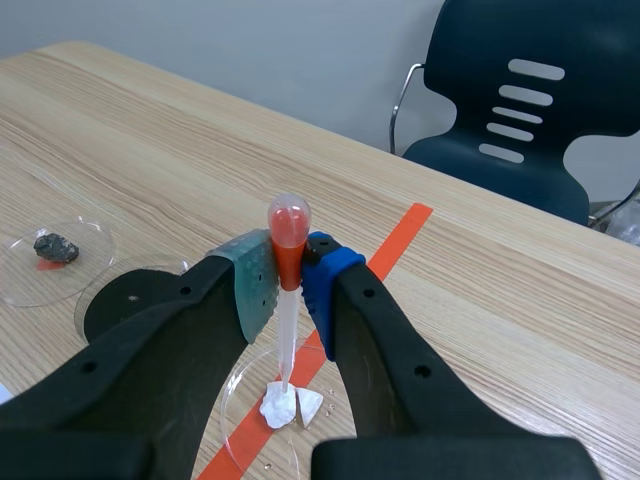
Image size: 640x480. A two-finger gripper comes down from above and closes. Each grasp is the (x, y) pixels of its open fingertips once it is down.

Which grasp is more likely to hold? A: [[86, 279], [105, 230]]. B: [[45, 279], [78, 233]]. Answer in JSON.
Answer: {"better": "B", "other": "misses"}

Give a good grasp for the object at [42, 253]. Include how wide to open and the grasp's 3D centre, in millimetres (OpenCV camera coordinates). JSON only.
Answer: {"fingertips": [[50, 273], [71, 237]], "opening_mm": 40, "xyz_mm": [-219, 14, 320]}

